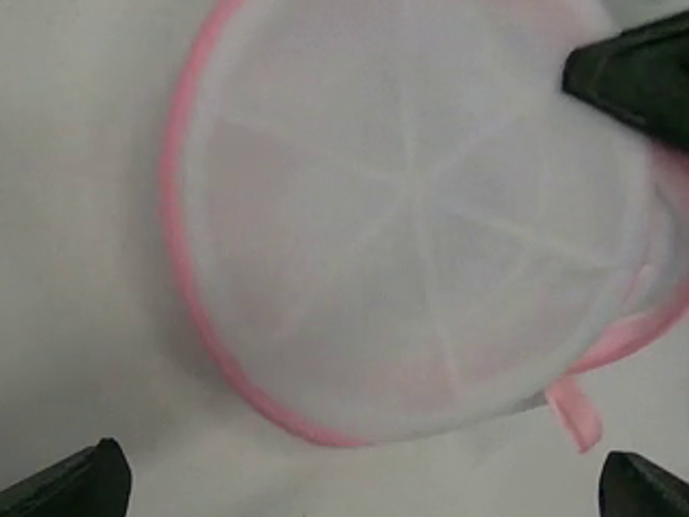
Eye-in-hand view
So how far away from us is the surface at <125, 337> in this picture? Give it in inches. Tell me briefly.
Close to 10.6 inches.

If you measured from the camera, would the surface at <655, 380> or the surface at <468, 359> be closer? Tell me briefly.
Should be the surface at <468, 359>.

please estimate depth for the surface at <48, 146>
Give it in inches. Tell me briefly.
Close to 10.3 inches.

